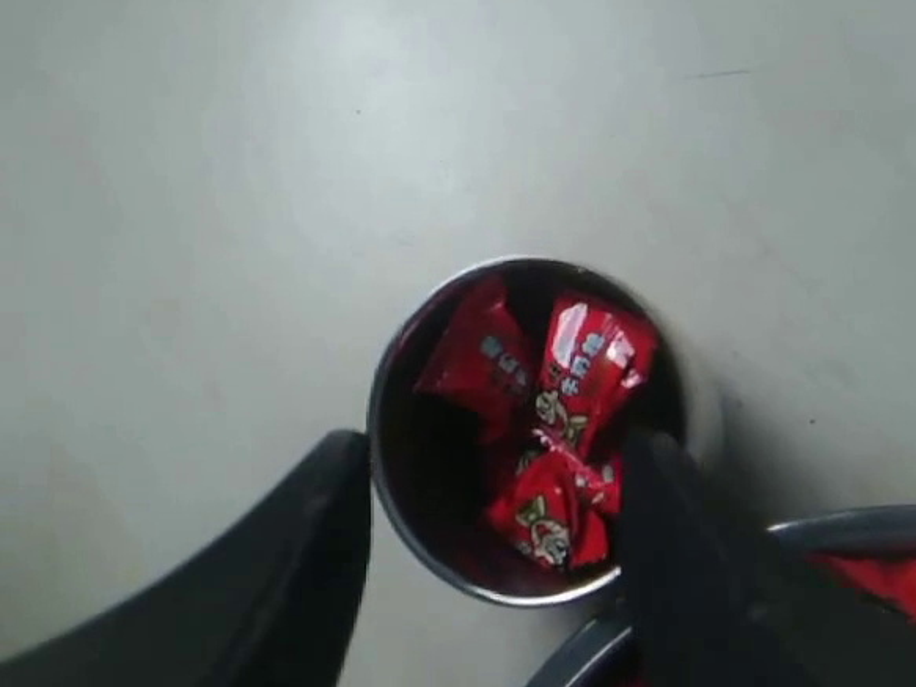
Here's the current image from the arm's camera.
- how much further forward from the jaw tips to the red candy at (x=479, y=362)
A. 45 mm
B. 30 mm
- A. 45 mm
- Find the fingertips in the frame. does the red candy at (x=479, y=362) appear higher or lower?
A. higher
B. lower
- A. higher
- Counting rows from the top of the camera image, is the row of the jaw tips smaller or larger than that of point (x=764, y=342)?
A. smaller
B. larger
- B. larger
